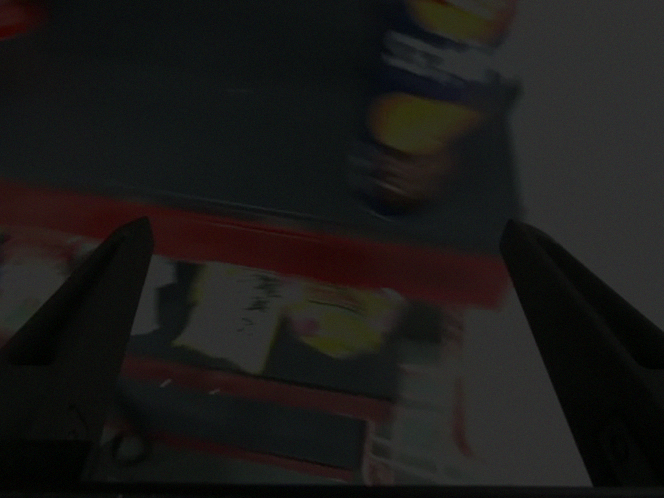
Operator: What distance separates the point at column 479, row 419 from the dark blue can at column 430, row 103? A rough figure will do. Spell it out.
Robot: thirty-three centimetres
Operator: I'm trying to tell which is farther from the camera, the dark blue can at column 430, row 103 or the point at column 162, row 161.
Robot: the point at column 162, row 161
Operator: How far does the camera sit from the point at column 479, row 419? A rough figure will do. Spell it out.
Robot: forty-four centimetres
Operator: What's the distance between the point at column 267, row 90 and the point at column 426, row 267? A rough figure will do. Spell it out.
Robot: nineteen centimetres
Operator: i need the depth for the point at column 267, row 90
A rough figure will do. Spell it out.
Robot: thirty-six centimetres
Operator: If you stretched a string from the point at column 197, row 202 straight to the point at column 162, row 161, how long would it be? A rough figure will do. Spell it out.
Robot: five centimetres
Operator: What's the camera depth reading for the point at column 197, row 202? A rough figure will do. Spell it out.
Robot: twenty-nine centimetres
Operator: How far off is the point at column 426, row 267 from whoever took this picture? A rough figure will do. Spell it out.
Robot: thirty-one centimetres
